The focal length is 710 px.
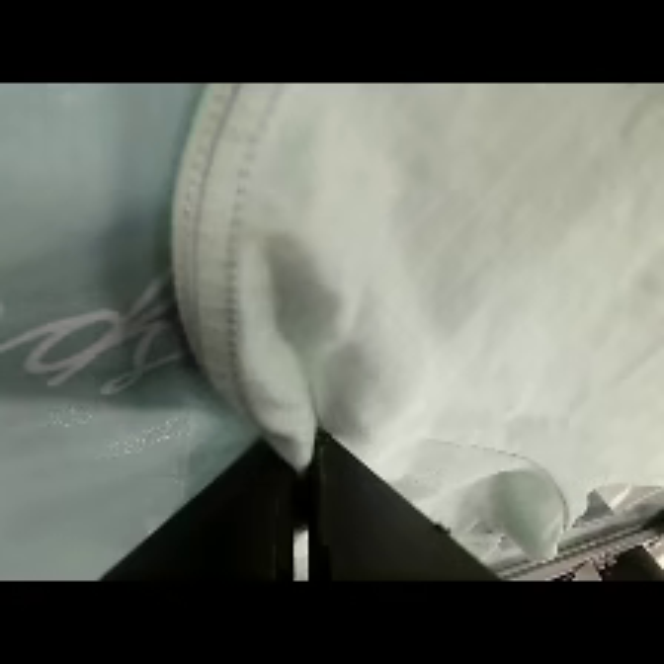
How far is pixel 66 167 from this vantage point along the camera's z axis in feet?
0.310
